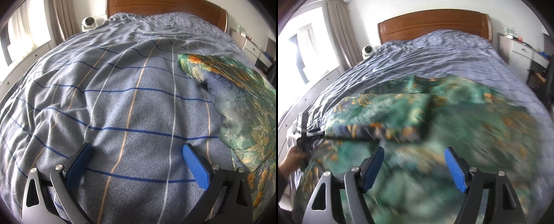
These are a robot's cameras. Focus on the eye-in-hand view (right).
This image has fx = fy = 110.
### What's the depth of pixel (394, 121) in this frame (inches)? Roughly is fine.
Approximately 9 inches.

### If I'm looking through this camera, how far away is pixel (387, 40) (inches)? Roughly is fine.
Approximately 55 inches.

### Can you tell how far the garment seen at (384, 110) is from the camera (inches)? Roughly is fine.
Approximately 10 inches.

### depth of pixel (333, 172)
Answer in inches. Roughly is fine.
Approximately 6 inches.

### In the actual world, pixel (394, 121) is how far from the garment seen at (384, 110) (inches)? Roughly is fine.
Approximately 2 inches.

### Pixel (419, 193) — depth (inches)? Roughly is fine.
Approximately 5 inches.

